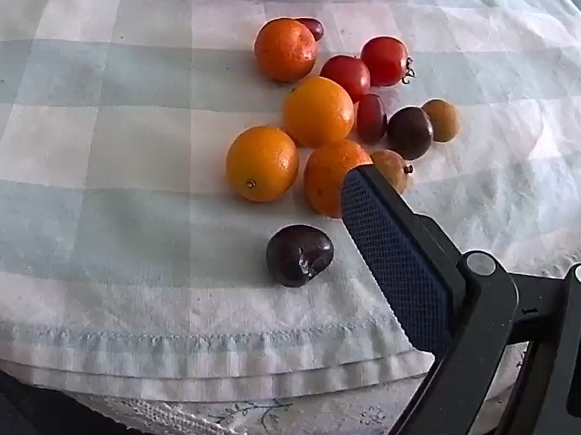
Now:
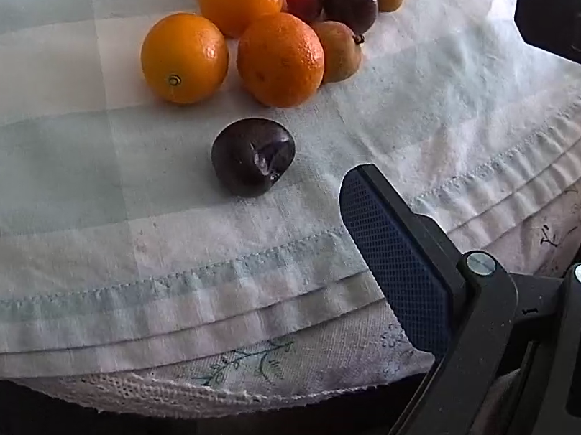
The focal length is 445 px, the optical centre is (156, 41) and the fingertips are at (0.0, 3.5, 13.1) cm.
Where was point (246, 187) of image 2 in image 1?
[288, 280]
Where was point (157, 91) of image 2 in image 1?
[234, 187]
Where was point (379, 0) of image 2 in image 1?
[435, 132]
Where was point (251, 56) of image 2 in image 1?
[316, 175]
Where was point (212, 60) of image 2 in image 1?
[284, 172]
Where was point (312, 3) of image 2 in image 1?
[377, 127]
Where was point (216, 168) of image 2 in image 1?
[268, 260]
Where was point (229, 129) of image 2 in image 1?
[285, 230]
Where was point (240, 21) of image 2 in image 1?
[313, 139]
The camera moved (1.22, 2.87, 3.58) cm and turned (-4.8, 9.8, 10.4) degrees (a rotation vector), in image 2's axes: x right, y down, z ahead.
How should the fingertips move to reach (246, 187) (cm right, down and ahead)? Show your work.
Match in image 1: (288, 280)
Lens distortion: too large to triangulate
Depth ≈ 14.8 cm
Right of the camera ≈ 3.2 cm
Down from the camera ≈ 5.2 cm
From the fingertips = (right, down, depth) - fingertips = (3.2, 5.2, 14.8) - (0.0, 3.5, 13.1) = (3.2, 1.7, 1.7) cm
Between the fingers? no
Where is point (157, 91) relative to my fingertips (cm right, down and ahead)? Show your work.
Match in image 1: (234, 187)
Lens distortion: too large to triangulate
Depth ≈ 17.8 cm
Right of the camera = (x - centre x) × depth / focal length = (157 - 156) × 17.8 / 445 = 0.0 cm
Down from the camera = (y - centre y) × depth / focal length = (91 - 41) × 17.8 / 445 = 2.0 cm
From the fingertips = (right, down, depth) - fingertips = (0.0, 2.0, 17.8) - (0.0, 3.5, 13.1) = (0.0, -1.5, 4.7) cm
Between the fingers? no
